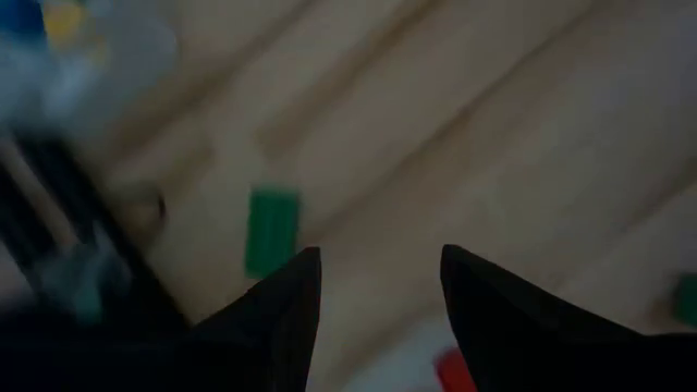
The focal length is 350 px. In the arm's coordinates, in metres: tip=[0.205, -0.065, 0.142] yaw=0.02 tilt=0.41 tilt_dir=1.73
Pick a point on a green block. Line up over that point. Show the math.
Green block: pixel (274, 203)
Going straight down, the gripper lands at: (377, 235)
Error right in the image ≈ -0.075 m
Error up in the image ≈ 0.023 m
Image right, in the arm's axes = (cos(yaw), sin(yaw)) = (cos(0.02), sin(0.02)) = (1.000, 0.020)
Image up, in the arm's axes = (-sin(yaw), cos(yaw)) = (-0.020, 1.000)
Move = error right × image right + error up × image up = -0.075 × (1.000, 0.020) + 0.023 × (-0.020, 1.000) = (-0.075, 0.021) m
New position = tip + move = (0.205, -0.065) + (-0.075, 0.021) = (0.130, -0.044) m
Distance to move = √((-0.075)² + 0.021²) = 0.078 m
Lined up already (within 0.02 m)? 0.078 ≥ 0.02, so no
